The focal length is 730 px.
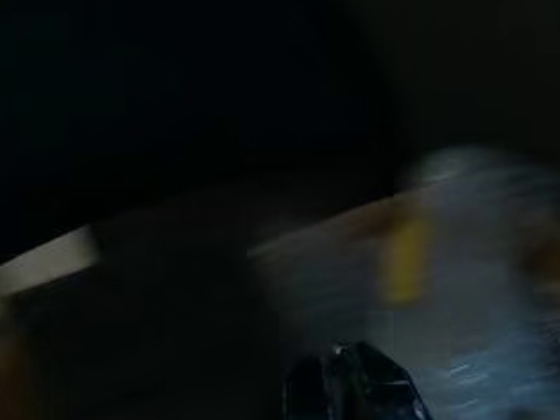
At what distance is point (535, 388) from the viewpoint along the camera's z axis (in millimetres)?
432

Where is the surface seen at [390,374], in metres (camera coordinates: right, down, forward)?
(0.014, 0.020, 0.089)

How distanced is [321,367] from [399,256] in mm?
416

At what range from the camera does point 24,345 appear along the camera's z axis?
17.28 inches

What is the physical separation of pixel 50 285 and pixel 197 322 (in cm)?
10.0

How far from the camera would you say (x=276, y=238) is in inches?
19.83

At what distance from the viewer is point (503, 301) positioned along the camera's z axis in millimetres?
482

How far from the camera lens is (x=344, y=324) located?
47.3 centimetres

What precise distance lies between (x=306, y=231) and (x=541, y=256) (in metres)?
0.16

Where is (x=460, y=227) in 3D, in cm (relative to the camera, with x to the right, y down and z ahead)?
(12.3, 1.3, 49.9)

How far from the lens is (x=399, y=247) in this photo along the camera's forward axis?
0.50 m

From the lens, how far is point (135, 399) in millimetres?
412

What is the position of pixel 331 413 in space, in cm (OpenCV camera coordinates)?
(0.6, 2.4, 8.3)

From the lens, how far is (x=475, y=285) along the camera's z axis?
0.49 meters

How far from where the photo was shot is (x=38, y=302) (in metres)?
0.46

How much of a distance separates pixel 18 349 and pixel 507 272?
32.1 centimetres
